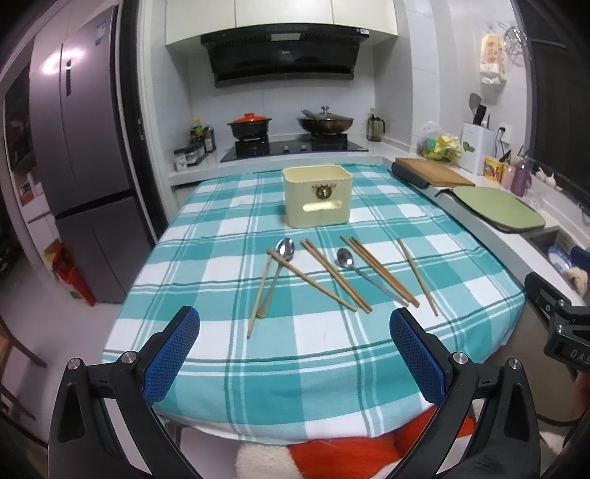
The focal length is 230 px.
### Tell which is farther away: the point at (362, 197) or the point at (354, 414).
The point at (362, 197), by depth.

### What depth would a depth sensor at the camera report for the point at (358, 318)? (Unit: cm)
Roughly 32.8 centimeters.

### The point at (256, 286) is how far from the camera? (Unit: cm)
It's roughly 40.3 centimeters from the lens.

### Depth reading at the point at (156, 379)? (Unit: cm)
About 6.1 centimeters from the camera.

### Please estimate how far the point at (362, 197) lies from the point at (373, 159). (Unit: cm)
Best guess: 39.8 centimeters.

